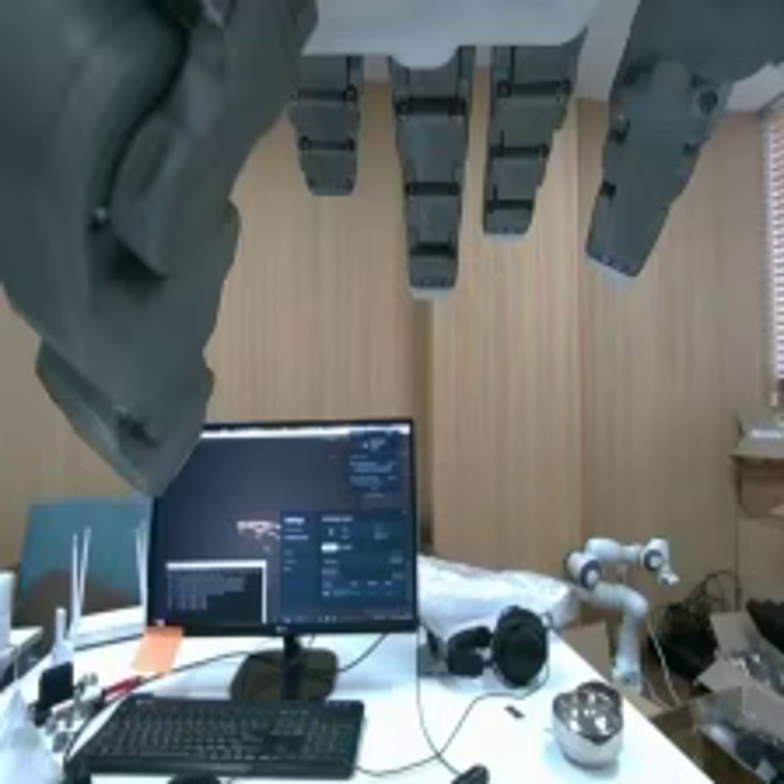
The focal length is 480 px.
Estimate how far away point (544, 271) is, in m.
2.717
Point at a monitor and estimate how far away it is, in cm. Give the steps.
Pixel: (288, 533)
Endpoints: (152, 542), (414, 542)
Span in pixels = 414 - 152 = 262 px
Real span ≈ 54.2 cm
Distance from the camera = focal length · real span / span in pixels = 480 · 54.2 / 262 = 99.3 cm
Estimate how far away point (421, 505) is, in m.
2.716
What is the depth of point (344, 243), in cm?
280.7
